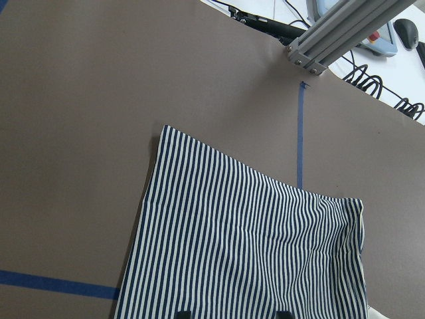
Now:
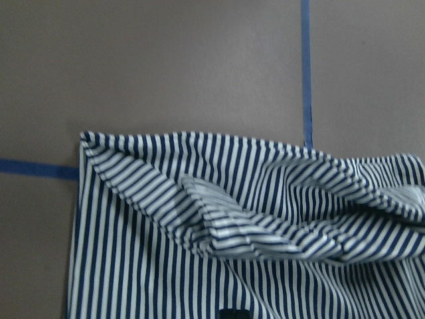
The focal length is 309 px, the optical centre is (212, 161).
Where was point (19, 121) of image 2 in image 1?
[99, 249]
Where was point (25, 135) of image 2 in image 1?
[103, 261]
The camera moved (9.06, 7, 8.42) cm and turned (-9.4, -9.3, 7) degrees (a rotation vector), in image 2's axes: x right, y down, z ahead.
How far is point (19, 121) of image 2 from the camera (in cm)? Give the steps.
Same point in image 1: (99, 249)
Lens distortion: small
Without the rotation = (99, 249) rotated by (9.4, 9.3, -7) degrees = (163, 203)
Parallax in x = 163 - 19 = 144 px
Pixels from centre = 163 - 212 = -49 px
Depth = (focal length × move right - pixels from centre × move ahead) / parallax = (309 × 9.06 - (-49) × 8.42) / 144 = (2799.54 - (-412.58)) / 144 = 3212.12 / 144 = 22.3 cm
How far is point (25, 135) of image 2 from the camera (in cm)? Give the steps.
Same point in image 1: (103, 261)
Lens distortion: small
Without the rotation = (103, 261) rotated by (9.4, 9.3, -7) degrees = (169, 213)
Parallax in x = 169 - 25 = 144 px
Pixels from centre = 169 - 212 = -43 px
Depth = (focal length × move right - pixels from centre × move ahead) / parallax = (309 × 9.06 - (-43) × 8.42) / 144 = (2799.54 - (-362.06)) / 144 = 3161.6 / 144 = 22.0 cm
